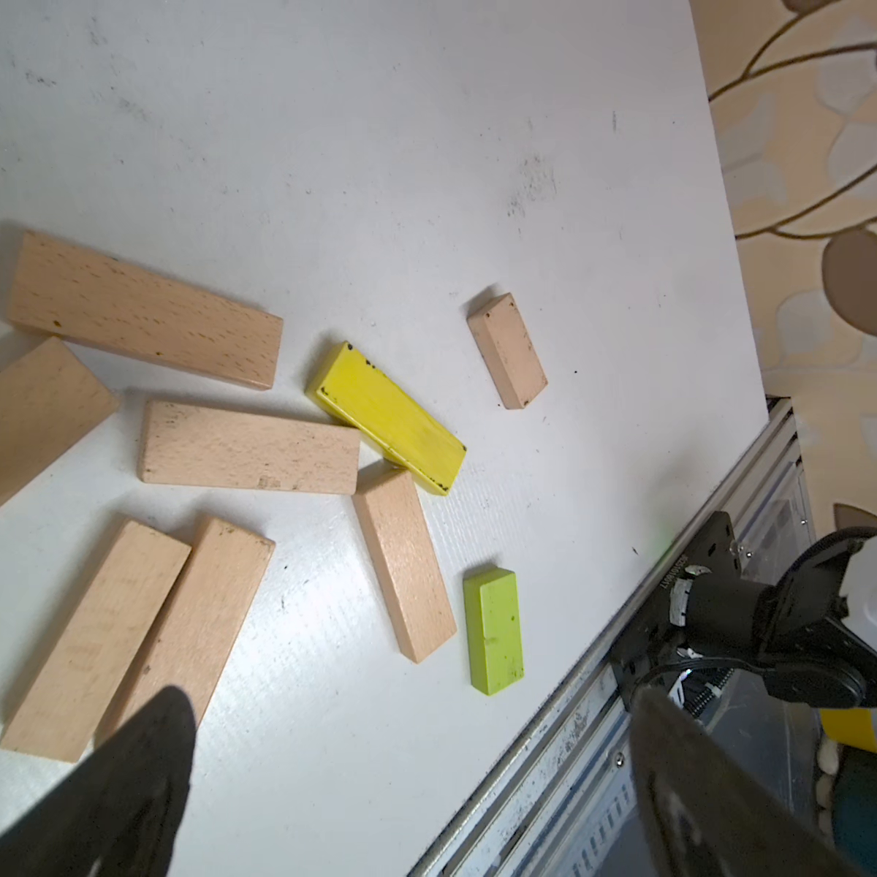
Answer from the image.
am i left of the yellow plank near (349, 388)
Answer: No.
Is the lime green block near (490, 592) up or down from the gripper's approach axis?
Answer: down
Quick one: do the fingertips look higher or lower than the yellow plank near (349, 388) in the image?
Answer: Lower.
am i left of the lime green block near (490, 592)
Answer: Yes.
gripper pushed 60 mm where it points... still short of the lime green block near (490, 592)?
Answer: Yes.
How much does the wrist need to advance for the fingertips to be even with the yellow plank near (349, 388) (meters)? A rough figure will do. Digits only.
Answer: 0.15
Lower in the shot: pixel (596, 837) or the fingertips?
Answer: Pixel (596, 837).
